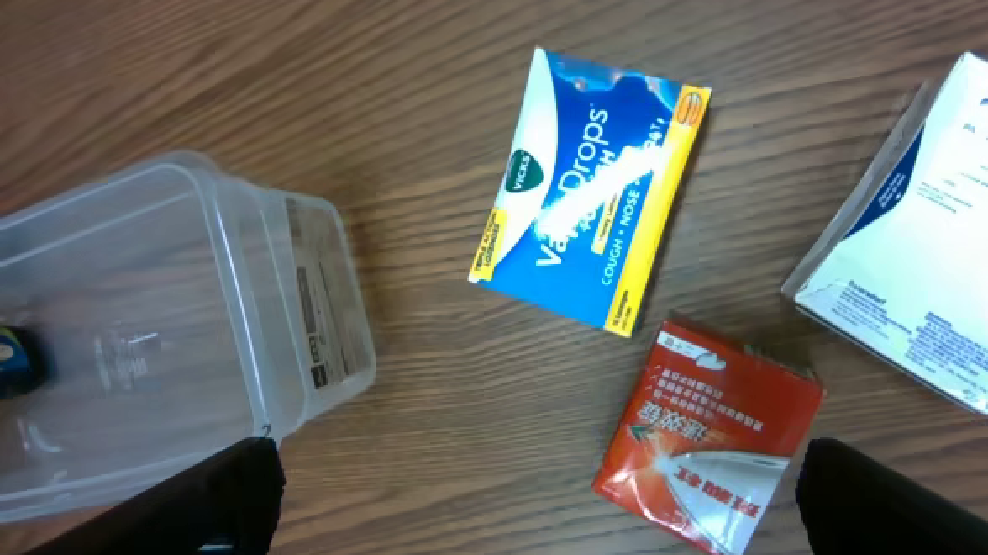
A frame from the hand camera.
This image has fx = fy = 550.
Question: Along the gripper's pointing direction, would the packet at (723, 407) lie beyond a 200mm advance?
Answer: No

Question: Is the container at (180, 285) on the gripper's right or left side?
Answer: left

Question: How far in front of the end effector tip, along its axis, is the container at (180, 285), in millimetres? Leave out the unit.
Answer: 237

Question: Approach-axis distance from fingertips to the white Universal box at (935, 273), please. I need it in millimetres. Leave out the unit.
Answer: 112

Question: The packet at (723, 407), relative to the gripper: left side or right side?
Answer: right

